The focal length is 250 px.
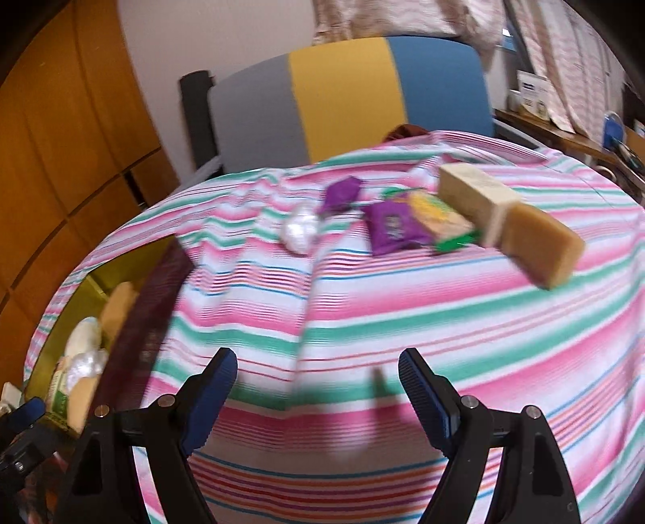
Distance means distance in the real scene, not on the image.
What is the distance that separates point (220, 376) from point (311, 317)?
0.103m

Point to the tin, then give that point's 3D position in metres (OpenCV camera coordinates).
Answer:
[109, 282], at (-0.366, 0.002, 0.324)

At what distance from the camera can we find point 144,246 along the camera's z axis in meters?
0.276

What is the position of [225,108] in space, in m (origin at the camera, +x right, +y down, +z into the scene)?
(-0.373, -0.707, 0.776)

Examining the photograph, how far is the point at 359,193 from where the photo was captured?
259 mm

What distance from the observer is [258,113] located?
2.536ft

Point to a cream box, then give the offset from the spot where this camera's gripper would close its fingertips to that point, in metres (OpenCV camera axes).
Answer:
[476, 198], offset (0.151, -0.116, 0.061)

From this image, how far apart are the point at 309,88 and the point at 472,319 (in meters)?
0.911

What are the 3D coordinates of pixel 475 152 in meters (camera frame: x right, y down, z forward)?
(0.278, -0.226, 0.323)

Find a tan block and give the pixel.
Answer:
[540,250]

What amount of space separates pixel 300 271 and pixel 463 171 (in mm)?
208

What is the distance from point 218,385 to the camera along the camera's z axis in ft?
0.281

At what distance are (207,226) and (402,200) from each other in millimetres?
251

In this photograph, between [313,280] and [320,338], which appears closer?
[320,338]

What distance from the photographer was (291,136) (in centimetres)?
80.7

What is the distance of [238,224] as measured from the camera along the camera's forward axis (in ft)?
1.072

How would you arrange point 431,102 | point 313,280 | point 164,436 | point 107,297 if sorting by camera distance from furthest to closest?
point 431,102 > point 107,297 > point 313,280 > point 164,436

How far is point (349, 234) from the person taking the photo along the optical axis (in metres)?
0.233

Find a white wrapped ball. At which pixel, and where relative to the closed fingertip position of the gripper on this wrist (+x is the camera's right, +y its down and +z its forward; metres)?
(302, 232), offset (-0.015, -0.085, 0.113)

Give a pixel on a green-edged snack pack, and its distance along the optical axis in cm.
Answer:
[440, 220], 21.1 cm

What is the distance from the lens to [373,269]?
208 mm

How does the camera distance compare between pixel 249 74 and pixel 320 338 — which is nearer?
pixel 320 338
